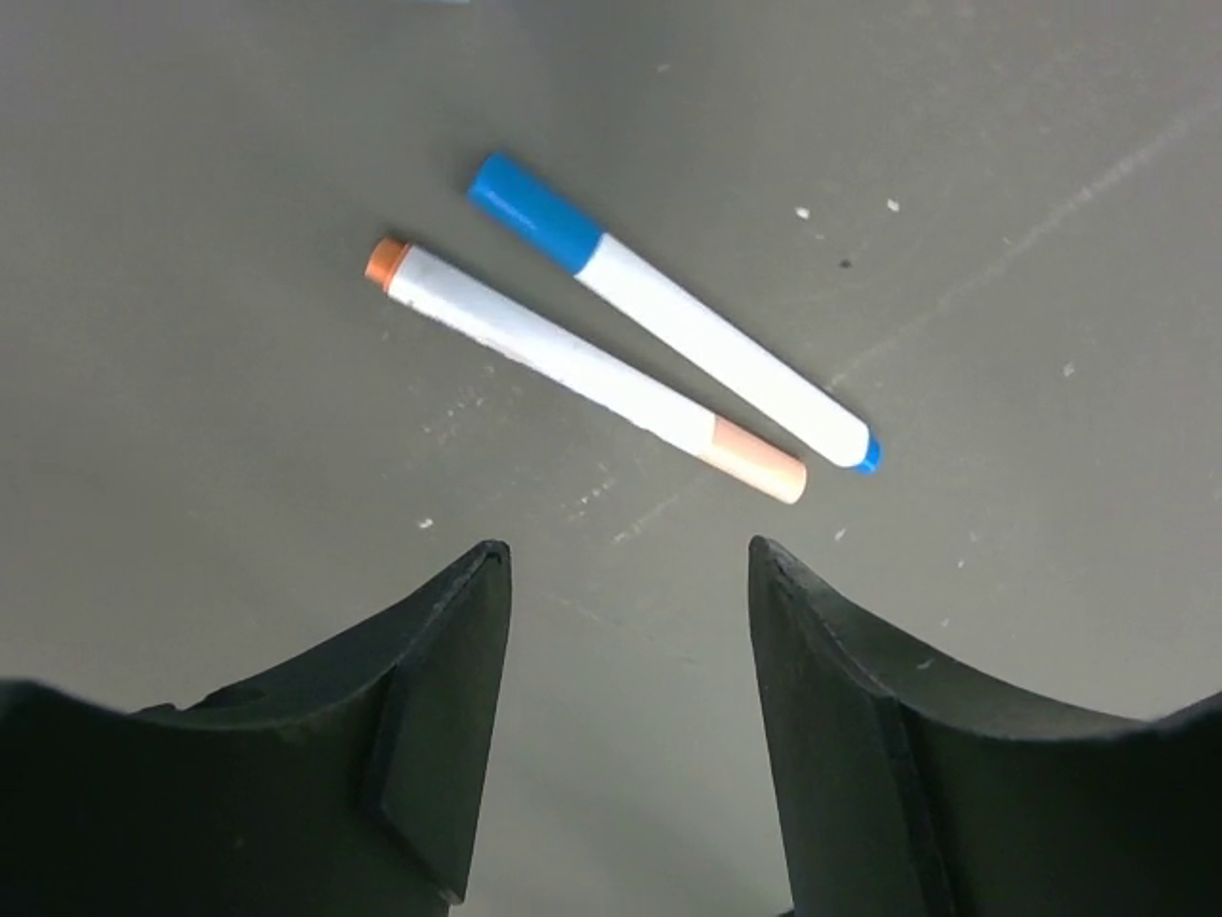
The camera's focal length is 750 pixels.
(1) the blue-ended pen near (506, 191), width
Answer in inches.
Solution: 0.5 inches
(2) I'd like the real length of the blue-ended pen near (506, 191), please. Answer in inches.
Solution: 4.8 inches
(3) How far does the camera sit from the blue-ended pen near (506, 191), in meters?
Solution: 0.164 meters
